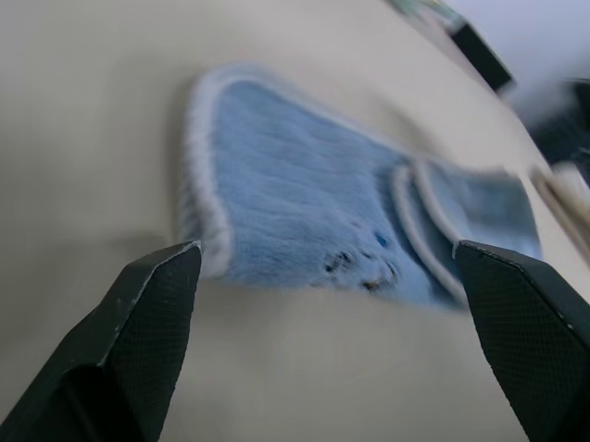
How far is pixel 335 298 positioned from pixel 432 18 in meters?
0.80

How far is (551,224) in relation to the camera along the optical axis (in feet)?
1.63

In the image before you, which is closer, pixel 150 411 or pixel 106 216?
pixel 150 411

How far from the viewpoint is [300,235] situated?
0.456ft

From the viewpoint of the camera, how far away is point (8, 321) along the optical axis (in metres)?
0.08

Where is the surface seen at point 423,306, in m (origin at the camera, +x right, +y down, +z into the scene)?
(0.068, 0.045, 0.190)

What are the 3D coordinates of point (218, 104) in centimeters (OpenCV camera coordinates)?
(-3.2, -4.9, 15.2)

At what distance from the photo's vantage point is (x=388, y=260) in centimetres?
17.5

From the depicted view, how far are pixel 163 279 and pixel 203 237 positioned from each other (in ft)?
0.12

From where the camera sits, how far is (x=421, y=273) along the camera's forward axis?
0.633ft

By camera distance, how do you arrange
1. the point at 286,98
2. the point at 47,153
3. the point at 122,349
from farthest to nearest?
the point at 286,98 > the point at 47,153 > the point at 122,349

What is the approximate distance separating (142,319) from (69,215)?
0.179 feet

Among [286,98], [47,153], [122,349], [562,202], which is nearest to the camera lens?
[122,349]

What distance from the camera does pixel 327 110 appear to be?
21.6 centimetres

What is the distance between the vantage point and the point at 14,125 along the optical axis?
0.10 metres

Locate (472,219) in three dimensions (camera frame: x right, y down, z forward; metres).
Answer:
(0.128, -0.001, 0.260)

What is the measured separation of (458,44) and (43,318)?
87.4 centimetres

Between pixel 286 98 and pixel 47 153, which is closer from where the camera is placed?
pixel 47 153

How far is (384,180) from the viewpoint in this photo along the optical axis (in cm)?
22.0

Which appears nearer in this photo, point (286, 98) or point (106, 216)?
point (106, 216)

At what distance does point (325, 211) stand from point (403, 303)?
6.4 cm

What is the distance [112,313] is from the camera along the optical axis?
62 mm

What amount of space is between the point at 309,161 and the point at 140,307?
129 mm
